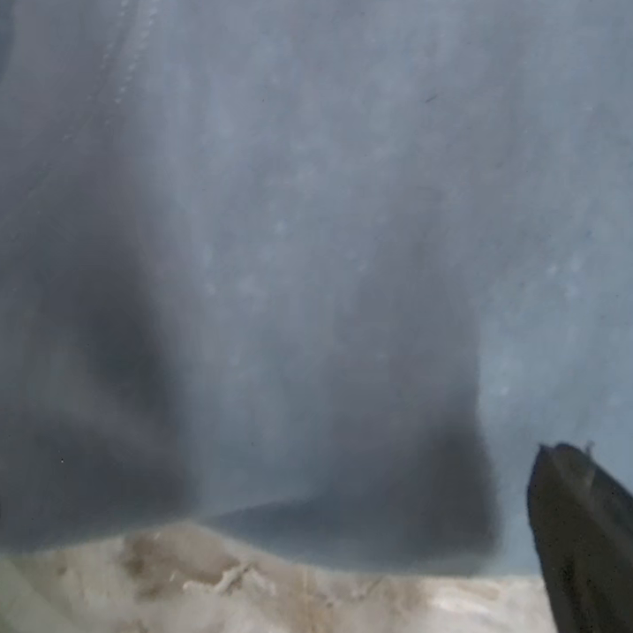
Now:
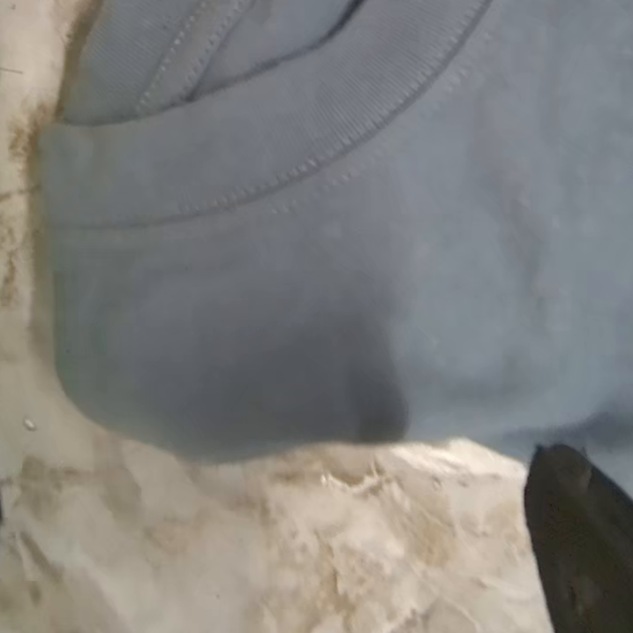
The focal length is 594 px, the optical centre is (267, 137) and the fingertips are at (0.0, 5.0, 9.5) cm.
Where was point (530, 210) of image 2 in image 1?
[181, 280]
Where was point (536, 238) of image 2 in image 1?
[196, 309]
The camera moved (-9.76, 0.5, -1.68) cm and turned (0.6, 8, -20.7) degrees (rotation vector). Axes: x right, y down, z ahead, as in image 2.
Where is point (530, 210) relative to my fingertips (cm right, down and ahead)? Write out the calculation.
Same point in image 1: (181, 280)
Lens distortion: small
Corrected for the turn = (181, 280) rotated by (-0.6, -8, 20.7) degrees = (47, 235)
Parallax in x = 47 - 530 = -483 px
Pixels from centre = 47 - 267 = -220 px
Depth = (focal length * move right - pixels from centre * move ahead) / parallax = (594 * (-9.76) - (-220) * (-1.68)) / (-483) = (-5797.44 - 369.6) / (-483) = -6167.04 / (-483) = 12.8 cm
Right of the camera = (x - centre x) * depth / focal length = (530 - 267) * 12.8 / 594 = 5.7 cm
Down from the camera = (y - centre y) * depth / focal length = (210 - 137) * 12.8 / 594 = 1.6 cm
From the fingertips = (right, down, depth) - fingertips = (5.7, 1.6, 12.8) - (0.0, 5.0, 9.5) = (5.7, -3.4, 3.3) cm
Is that point where the fingertips would close? no
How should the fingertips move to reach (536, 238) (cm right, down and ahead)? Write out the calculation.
Same point in image 1: (196, 309)
Lens distortion: small
Corrected for the turn = (196, 309) rotated by (-0.6, -8, 20.7) degrees = (51, 269)
Parallax in x = 51 - 536 = -485 px
Pixels from centre = 51 - 267 = -216 px
Depth = (focal length * move right - pixels from centre * move ahead) / parallax = (594 * (-9.76) - (-216) * (-1.68)) / (-485) = (-5797.44 - 362.88) / (-485) = -6160.32 / (-485) = 12.7 cm
Right of the camera ~ 5.8 cm
Down from the camera ~ 2.0 cm
From the fingertips = (right, down, depth) - fingertips = (5.8, 2.0, 12.7) - (0.0, 5.0, 9.5) = (5.8, -3.0, 3.2) cm
Is that point where the fingertips would close? no
